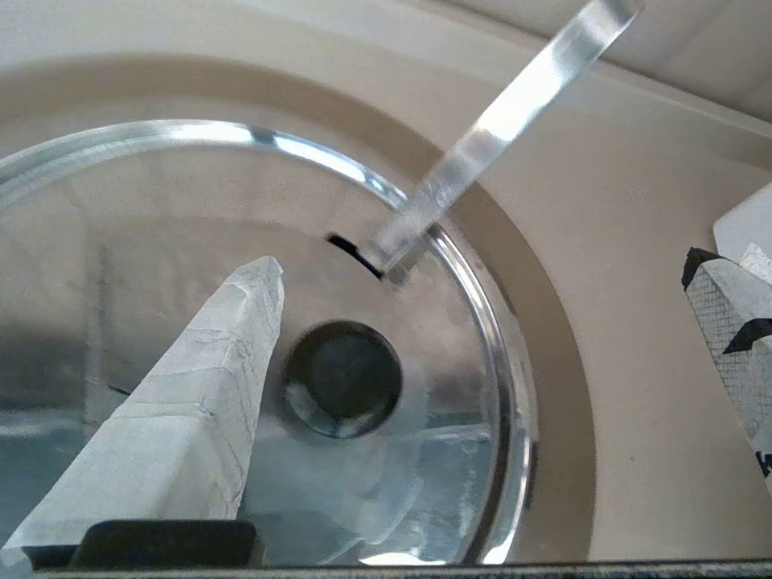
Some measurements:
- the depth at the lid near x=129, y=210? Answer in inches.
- about 8 in
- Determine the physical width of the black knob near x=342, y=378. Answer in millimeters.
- about 46 mm
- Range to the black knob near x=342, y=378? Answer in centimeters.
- about 20 cm
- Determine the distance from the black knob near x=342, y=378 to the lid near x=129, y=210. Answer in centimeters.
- about 11 cm
